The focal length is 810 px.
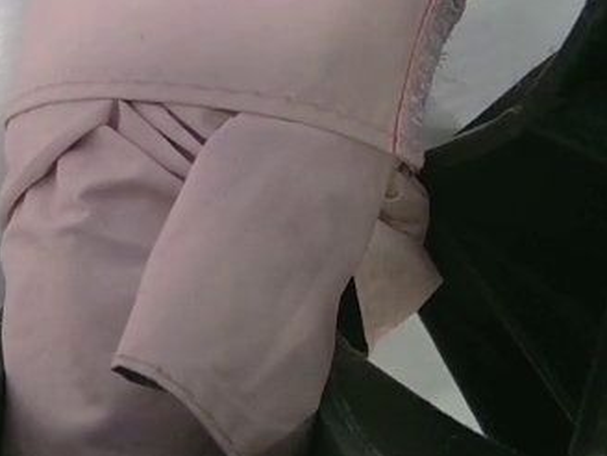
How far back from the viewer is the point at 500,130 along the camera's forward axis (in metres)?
0.12

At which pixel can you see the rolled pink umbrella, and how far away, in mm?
(217, 240), 94 mm

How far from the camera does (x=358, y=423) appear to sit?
8.7cm

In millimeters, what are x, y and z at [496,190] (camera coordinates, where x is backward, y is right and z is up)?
(-130, 30, 6)

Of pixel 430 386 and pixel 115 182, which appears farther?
pixel 430 386

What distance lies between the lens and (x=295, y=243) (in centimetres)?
9.8

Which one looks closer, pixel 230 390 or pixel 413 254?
pixel 230 390

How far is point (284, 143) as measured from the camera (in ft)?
0.32

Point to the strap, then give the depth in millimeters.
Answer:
(234, 17), 99 millimeters

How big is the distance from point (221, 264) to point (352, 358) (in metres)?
0.02

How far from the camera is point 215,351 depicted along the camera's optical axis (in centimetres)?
9.3

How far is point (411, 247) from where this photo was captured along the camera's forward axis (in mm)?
145

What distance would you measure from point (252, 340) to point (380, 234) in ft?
0.15

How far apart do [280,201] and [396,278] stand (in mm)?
48

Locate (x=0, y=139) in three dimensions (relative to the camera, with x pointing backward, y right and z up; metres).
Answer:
(-0.147, -0.058, 0.017)

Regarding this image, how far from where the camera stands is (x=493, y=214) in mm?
134

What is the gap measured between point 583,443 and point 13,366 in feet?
0.25

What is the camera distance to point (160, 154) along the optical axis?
3.88 inches

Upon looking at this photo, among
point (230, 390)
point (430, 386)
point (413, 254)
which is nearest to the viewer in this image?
point (230, 390)
